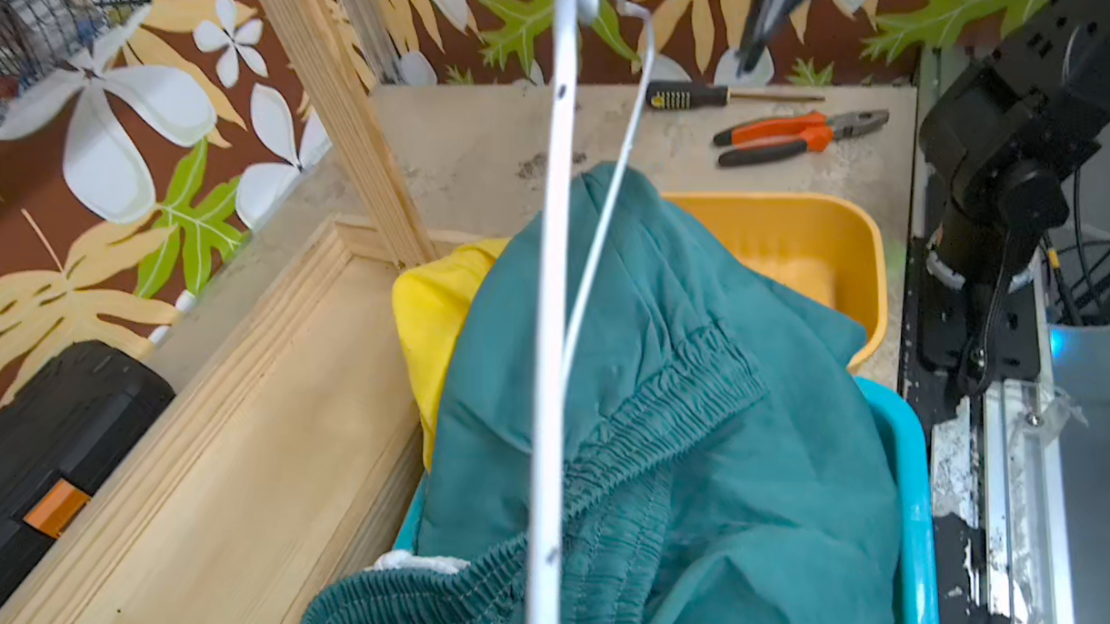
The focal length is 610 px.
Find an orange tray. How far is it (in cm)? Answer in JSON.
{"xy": [807, 240], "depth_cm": 50.4}
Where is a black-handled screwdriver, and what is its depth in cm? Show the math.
Position in the image: (667, 92)
Edge pixels: (647, 95), (819, 95)
Size in the image = 819 - 647 = 172 px
True size ~ 18.6 cm
Depth = focal length * true size / size in the image = 610 * 18.6 / 172 = 66.0 cm
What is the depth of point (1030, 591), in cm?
34.7
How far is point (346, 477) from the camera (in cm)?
49.8
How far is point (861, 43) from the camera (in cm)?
68.3
